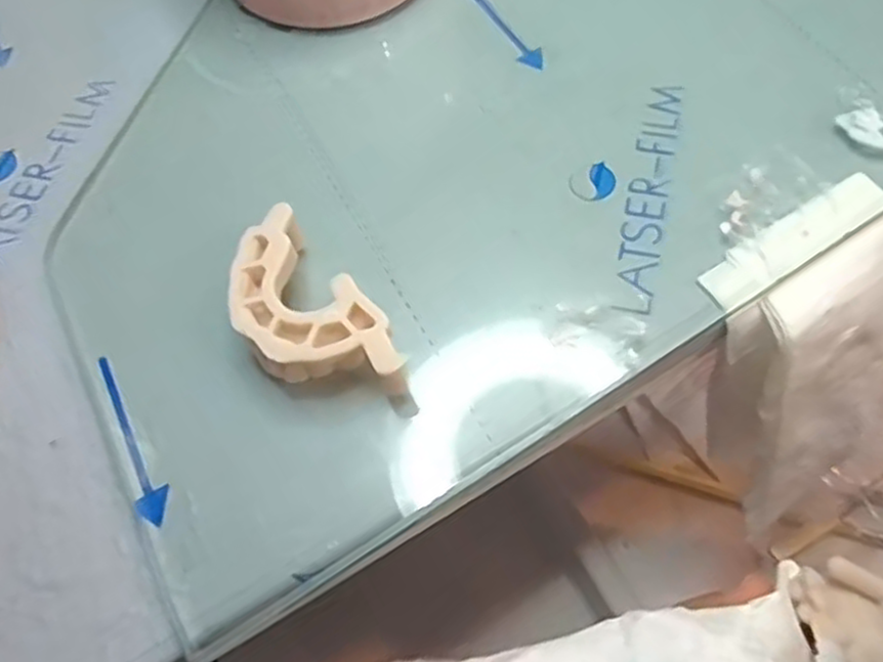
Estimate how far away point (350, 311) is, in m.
0.17
